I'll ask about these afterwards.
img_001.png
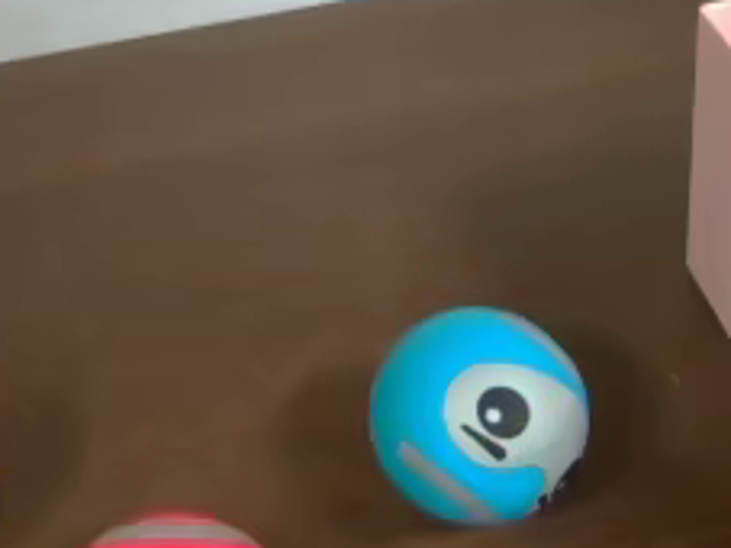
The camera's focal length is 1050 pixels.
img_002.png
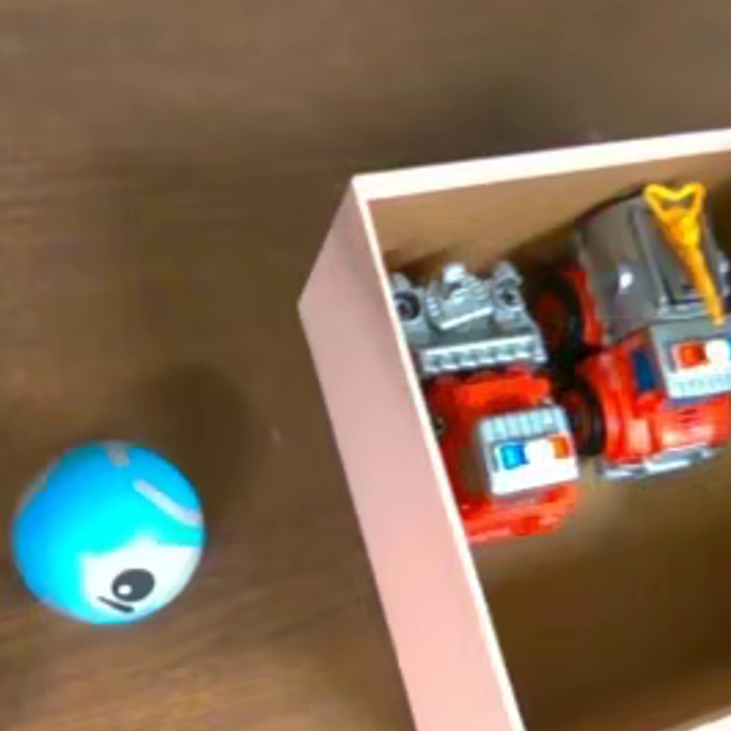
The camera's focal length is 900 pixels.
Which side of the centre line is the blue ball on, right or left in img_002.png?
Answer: left
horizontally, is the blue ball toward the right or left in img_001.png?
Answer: right
